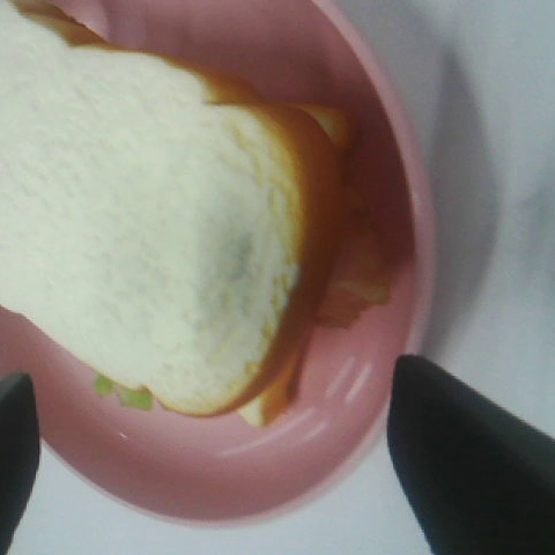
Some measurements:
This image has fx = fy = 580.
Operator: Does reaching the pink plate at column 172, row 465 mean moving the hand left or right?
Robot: left
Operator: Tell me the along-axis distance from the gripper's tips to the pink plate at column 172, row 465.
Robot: 0.085 meters
